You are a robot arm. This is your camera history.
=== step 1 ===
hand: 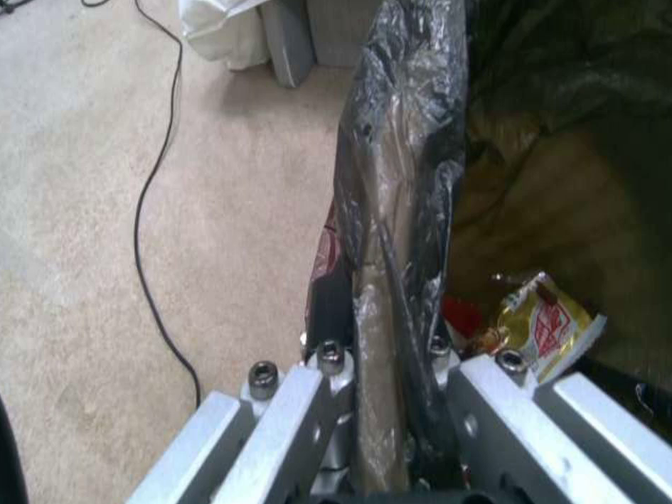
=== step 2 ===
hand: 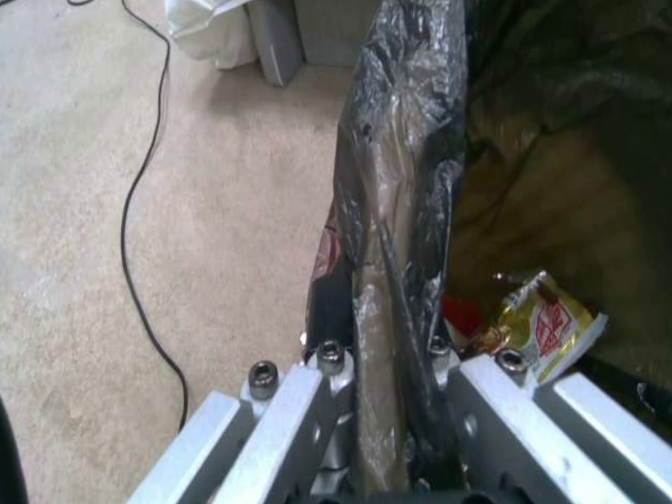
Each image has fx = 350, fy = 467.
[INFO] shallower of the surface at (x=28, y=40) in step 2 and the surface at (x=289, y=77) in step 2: The surface at (x=289, y=77) in step 2
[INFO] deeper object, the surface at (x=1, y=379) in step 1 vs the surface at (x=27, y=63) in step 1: The surface at (x=27, y=63) in step 1
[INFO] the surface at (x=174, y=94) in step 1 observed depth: 83.6cm
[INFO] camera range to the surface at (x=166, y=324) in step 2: 55.6cm
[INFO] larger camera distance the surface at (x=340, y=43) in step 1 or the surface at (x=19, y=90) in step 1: The surface at (x=19, y=90) in step 1
